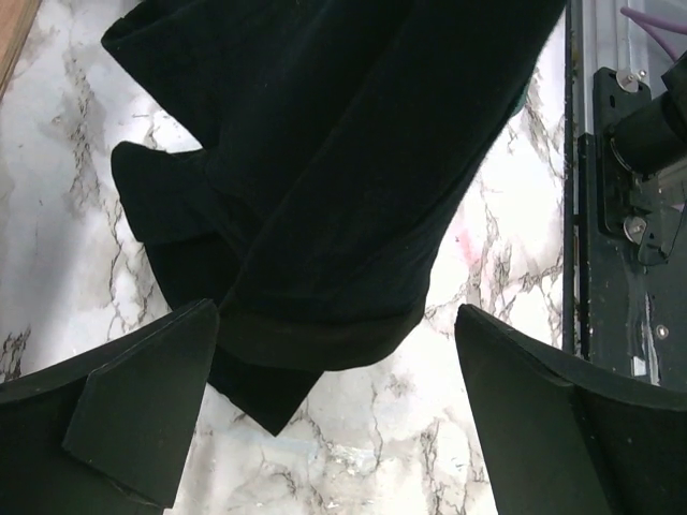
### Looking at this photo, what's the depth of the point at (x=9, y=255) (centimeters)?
Approximately 25.3 centimeters.

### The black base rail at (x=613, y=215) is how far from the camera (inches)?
Approximately 15.6 inches.

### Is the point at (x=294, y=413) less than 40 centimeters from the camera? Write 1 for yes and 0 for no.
1

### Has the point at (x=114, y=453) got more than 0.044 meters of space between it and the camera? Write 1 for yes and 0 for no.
1

